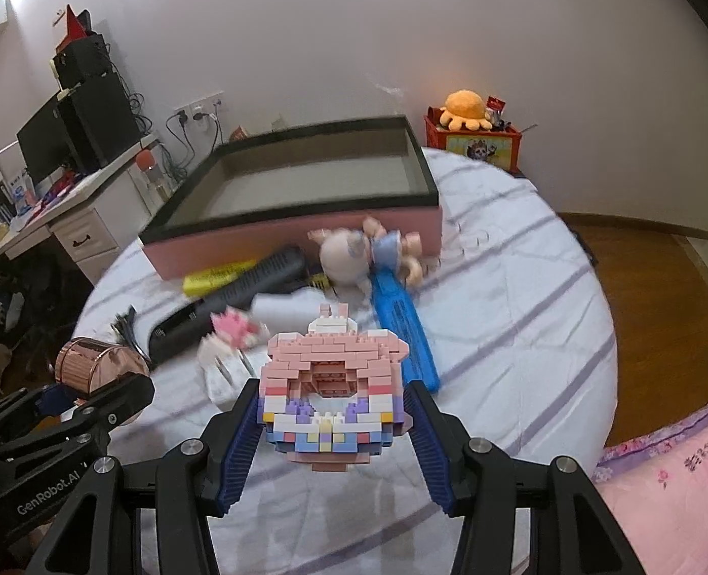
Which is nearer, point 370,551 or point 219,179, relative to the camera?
point 370,551

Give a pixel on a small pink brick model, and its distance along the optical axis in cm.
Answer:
(233, 329), 18.9 cm

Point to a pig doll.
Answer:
(355, 256)

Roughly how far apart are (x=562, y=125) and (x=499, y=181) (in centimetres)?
120.4

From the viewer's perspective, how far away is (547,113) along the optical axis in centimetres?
101.0

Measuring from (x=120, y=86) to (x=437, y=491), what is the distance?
5.016ft

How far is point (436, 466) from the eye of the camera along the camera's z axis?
0.244 ft

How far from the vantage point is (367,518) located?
0.126 meters

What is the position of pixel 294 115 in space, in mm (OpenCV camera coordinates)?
(-225, -691, 1100)

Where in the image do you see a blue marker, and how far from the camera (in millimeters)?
(403,321), 201 millimeters

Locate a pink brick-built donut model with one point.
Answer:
(332, 397)

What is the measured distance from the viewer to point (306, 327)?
17.3 cm

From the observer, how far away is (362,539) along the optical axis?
0.118 m

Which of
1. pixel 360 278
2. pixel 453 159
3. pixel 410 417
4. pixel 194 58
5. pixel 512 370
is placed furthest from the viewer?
pixel 194 58

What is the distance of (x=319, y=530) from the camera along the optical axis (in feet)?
0.403

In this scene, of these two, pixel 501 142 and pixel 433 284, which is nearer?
pixel 433 284

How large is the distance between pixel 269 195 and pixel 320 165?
0.092 m

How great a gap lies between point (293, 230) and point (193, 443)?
0.197m

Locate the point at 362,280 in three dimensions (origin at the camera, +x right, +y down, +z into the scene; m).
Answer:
(0.007, -0.005, 0.235)

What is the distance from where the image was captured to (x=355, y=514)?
0.128m

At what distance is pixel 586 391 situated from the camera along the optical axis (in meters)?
0.153
